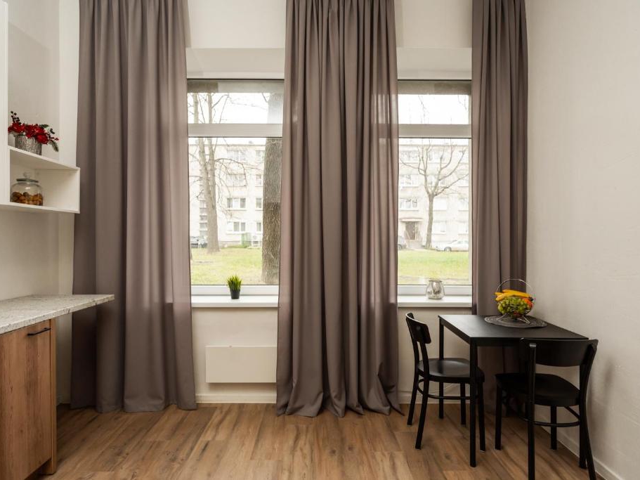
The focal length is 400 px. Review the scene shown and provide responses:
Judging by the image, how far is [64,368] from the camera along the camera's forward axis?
116 inches

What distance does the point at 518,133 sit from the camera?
286cm

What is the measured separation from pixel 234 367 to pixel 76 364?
3.69 feet

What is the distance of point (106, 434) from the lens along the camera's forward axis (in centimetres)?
247

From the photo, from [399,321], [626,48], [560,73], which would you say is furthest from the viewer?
[399,321]

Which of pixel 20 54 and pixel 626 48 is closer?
pixel 626 48

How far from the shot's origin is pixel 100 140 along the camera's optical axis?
276cm

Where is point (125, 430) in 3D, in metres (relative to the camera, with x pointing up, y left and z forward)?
(-1.22, 1.25, 2.52)

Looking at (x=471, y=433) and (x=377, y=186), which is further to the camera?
(x=377, y=186)

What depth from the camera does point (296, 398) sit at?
2.81 meters

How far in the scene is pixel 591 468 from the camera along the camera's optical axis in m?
1.97

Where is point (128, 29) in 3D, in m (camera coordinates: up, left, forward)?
(1.49, 1.36, 2.79)

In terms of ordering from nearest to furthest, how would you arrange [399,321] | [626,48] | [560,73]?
[626,48] < [560,73] < [399,321]

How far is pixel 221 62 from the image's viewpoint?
311 centimetres

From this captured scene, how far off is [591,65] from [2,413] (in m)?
3.40

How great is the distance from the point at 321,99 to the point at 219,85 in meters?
1.02

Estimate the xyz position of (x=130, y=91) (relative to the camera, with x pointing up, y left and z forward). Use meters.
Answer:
(1.04, 1.33, 2.77)

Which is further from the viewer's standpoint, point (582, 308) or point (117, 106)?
point (117, 106)

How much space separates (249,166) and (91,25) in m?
1.47

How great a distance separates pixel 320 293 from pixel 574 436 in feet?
5.64

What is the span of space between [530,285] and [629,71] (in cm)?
143

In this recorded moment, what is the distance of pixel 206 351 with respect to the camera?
2.93 m

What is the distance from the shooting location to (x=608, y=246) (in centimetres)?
209
